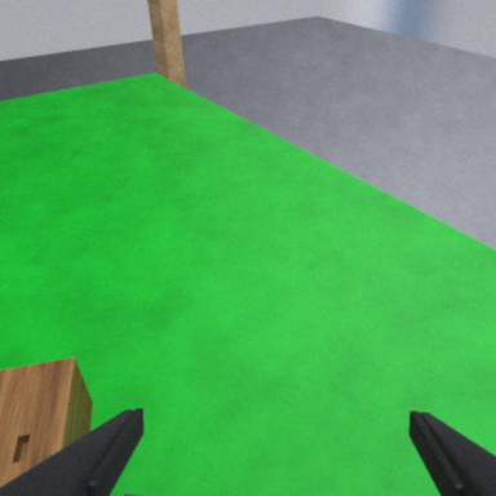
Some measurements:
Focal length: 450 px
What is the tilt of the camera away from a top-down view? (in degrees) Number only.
53
